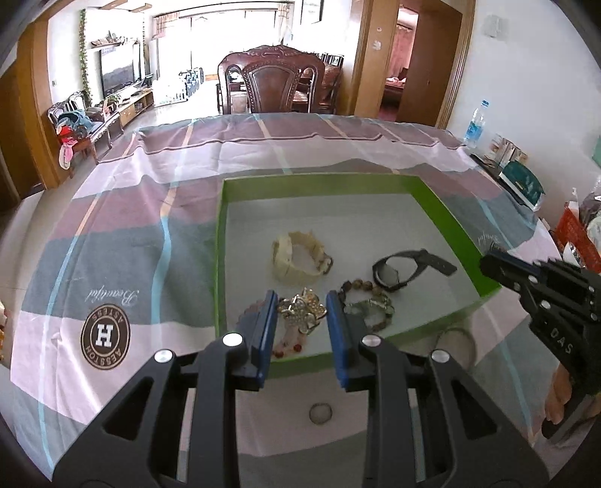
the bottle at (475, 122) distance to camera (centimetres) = 67.9
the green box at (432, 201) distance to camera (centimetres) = 28.3
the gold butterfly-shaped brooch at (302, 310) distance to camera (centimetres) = 11.8
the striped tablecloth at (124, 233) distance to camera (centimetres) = 27.4
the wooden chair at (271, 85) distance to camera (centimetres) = 81.0
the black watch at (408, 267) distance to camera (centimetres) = 27.6
